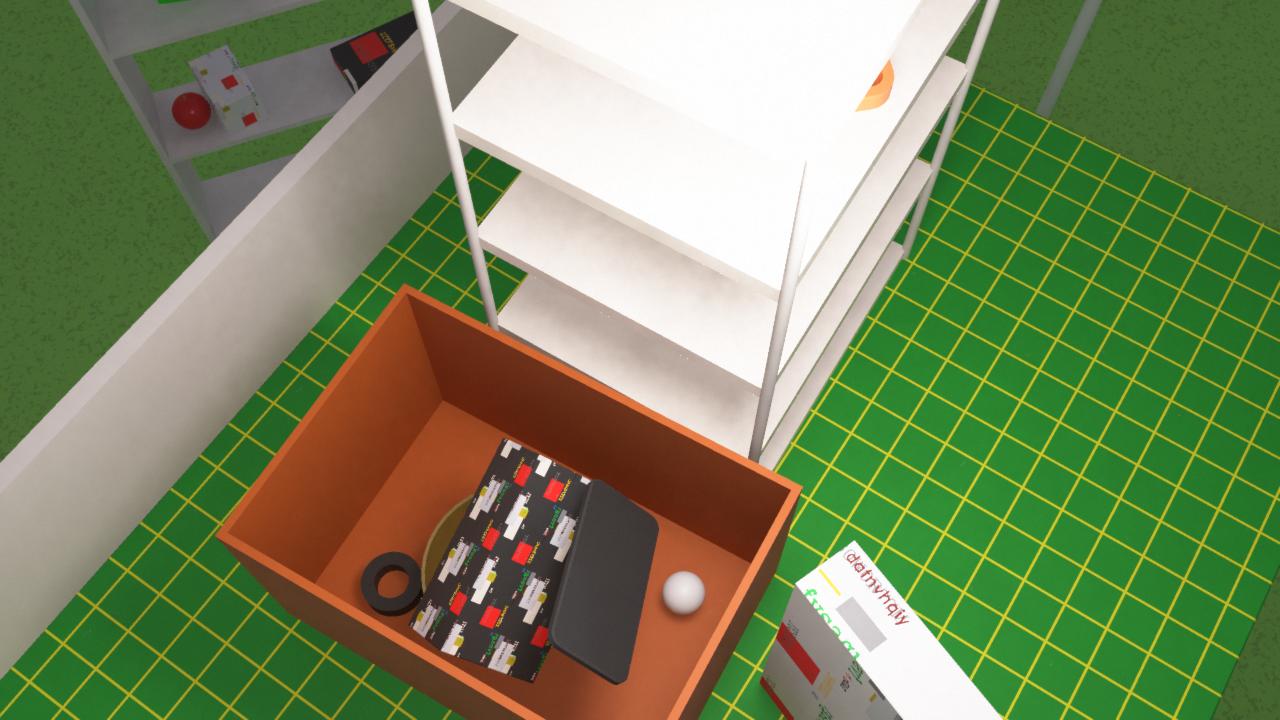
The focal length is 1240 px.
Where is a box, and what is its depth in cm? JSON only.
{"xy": [504, 565], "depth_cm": 99.5}
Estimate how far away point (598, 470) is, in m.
1.186
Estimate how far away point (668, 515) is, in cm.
118.8
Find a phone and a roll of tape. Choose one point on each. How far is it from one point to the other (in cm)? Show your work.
Phone: pixel (604, 583), depth ≈ 98.0 cm
Roll of tape: pixel (383, 568), depth ≈ 116.1 cm
Difference across the image ≈ 21.2 cm
Depth difference = 116.1 - 98.0 = 18.1 cm
Straight-line distance = √(difference across the image² + depth difference²) = √(21.2² + 18.1²) = 27.9 cm
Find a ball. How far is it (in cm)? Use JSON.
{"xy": [683, 593], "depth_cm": 112.6}
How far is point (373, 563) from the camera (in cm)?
116.0
